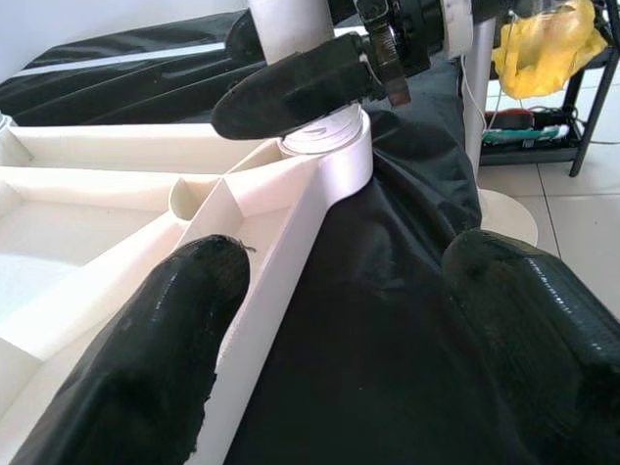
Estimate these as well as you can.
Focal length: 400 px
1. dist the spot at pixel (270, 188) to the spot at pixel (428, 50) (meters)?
My estimate is 0.134 m.
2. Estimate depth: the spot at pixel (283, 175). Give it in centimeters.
That's 26.6 cm.
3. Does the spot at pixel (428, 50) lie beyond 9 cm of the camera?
yes
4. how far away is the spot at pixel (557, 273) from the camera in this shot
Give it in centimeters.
Estimated at 7.0 cm.
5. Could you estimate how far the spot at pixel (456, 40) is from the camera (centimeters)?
The camera is 16.8 cm from the spot at pixel (456, 40).
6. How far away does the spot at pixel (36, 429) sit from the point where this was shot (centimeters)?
About 6.1 cm from the camera.
